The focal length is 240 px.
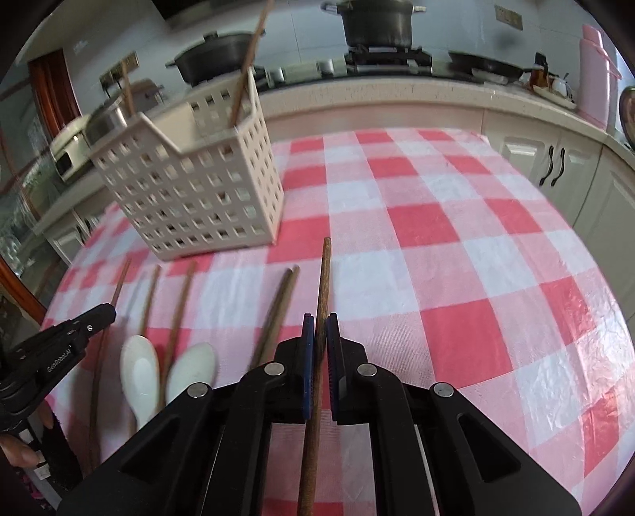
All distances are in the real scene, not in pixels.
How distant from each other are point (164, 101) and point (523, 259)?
4.087 ft

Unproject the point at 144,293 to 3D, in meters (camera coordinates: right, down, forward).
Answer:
(-0.181, 0.032, 0.206)

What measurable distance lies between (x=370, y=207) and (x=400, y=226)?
40 mm

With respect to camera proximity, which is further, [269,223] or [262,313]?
[269,223]

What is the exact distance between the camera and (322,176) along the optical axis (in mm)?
289

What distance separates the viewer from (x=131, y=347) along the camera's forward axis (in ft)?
0.447

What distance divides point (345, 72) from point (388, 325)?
1.815ft

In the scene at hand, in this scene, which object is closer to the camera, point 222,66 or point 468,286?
point 468,286

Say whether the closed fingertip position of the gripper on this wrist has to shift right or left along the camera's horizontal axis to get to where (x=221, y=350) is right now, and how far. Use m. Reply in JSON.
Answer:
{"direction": "left", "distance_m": 0.069}

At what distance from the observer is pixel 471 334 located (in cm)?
13.2

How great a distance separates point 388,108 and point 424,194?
0.760ft

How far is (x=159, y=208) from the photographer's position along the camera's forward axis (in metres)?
0.180

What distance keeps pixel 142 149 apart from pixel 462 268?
0.862 feet

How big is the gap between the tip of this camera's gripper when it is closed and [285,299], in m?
0.052

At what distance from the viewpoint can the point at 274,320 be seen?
0.538 ft

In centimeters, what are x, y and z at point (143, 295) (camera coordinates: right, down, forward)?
(-18.2, 3.4, 20.5)

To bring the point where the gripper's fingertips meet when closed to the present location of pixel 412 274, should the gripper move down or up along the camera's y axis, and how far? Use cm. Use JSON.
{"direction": "up", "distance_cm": 2.8}

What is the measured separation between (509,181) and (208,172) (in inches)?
13.52

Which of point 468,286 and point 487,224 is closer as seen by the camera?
point 468,286

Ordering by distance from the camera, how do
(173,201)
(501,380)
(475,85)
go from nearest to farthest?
(501,380), (173,201), (475,85)

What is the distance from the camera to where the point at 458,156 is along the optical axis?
291mm

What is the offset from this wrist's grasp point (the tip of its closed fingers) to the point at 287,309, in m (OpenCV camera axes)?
(-0.023, -0.004, 0.041)

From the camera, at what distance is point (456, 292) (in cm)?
15.5

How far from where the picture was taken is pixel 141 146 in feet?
0.434

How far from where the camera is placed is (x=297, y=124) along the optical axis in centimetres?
38.2

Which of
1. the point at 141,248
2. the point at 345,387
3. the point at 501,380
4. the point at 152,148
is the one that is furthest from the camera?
the point at 141,248

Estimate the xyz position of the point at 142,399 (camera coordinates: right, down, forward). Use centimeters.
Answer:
(-12.9, 10.0, 12.3)
